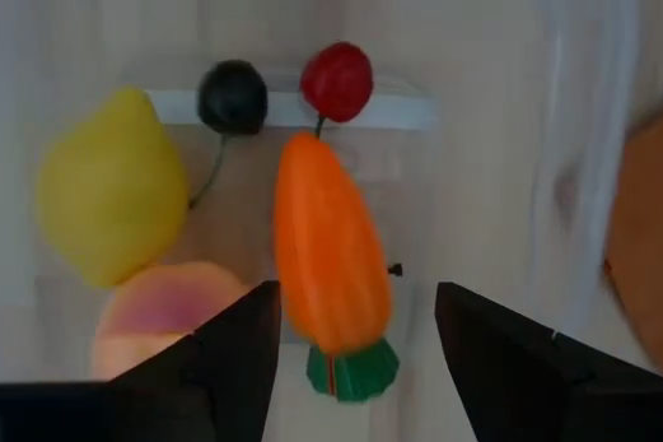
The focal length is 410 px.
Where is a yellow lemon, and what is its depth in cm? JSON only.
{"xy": [110, 185], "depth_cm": 11.1}
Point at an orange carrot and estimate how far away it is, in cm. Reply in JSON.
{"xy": [327, 236], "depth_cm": 11.7}
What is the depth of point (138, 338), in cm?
11.6
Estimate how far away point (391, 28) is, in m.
0.144
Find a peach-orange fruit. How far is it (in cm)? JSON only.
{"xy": [160, 312], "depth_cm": 11.9}
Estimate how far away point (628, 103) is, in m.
0.159
